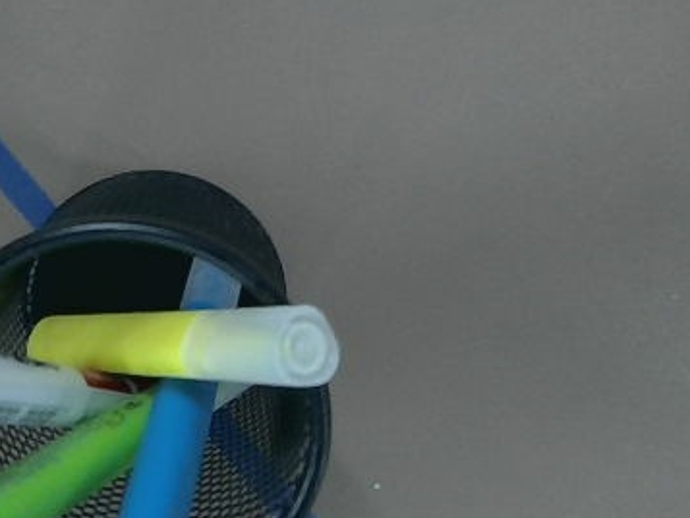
viewer distance to the spot at pixel column 410, row 449: 12 in
sensor-to-spot at pixel column 18, row 453 distance: 8 in
est. distance the spot at pixel column 18, row 453 to the spot at pixel column 126, row 408: 2 in
distance from camera to the spot at pixel column 126, row 408: 7 in
the spot at pixel column 410, row 449 to the spot at pixel column 155, row 29 straight line: 6 in
the spot at pixel column 478, row 356 camera range: 12 in
lens-to-spot at pixel column 619, row 151 distance: 11 in
